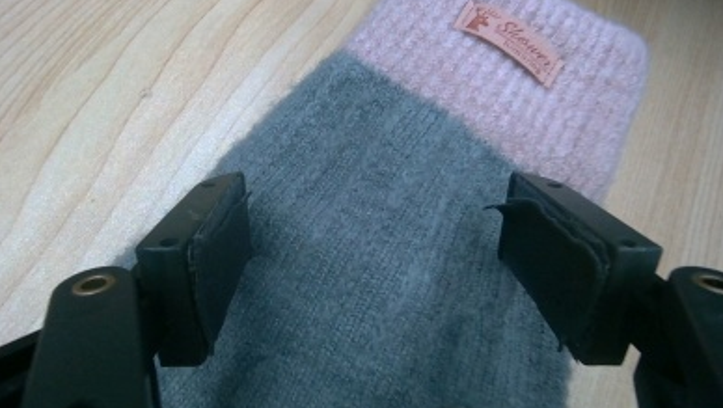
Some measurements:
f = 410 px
- How far is the cuff at 504,88 located from the small salmon label at 507,40 (m)? Number only.
= 0.014
- At what distance from the camera does the small salmon label at 507,40 appear (m)? Number only.
= 0.111
- How far apart are the spot at 584,32 and the spot at 627,36 in real space, point to point (m)? Number only.
= 0.013
- For the spot at 587,336 and the spot at 584,32, which is farther from the camera?
= spot at 584,32
- Distance between the spot at 587,336 and the spot at 554,267 please
Report lengths in m. Number only.
= 0.014
- How far are the spot at 433,407 and the spot at 474,103 from each other (m)? Number only.
= 0.076
- How far off is the cuff at 504,88 from whoever took this picture (m)? Number only.
= 0.110
- Let me know the depth of the spot at 477,248. Report lengths in m. Number only.
= 0.098
